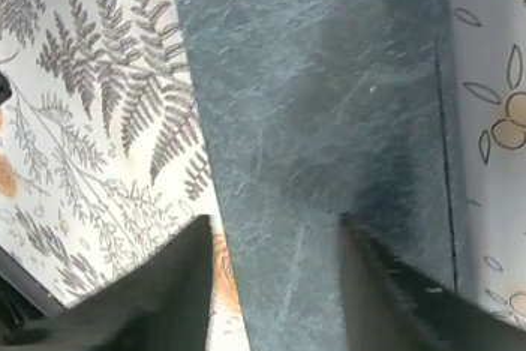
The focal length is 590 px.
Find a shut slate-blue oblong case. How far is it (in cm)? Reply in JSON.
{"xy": [304, 59], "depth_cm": 14.1}
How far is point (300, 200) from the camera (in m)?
0.157
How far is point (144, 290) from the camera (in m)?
0.094
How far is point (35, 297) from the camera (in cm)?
36.6
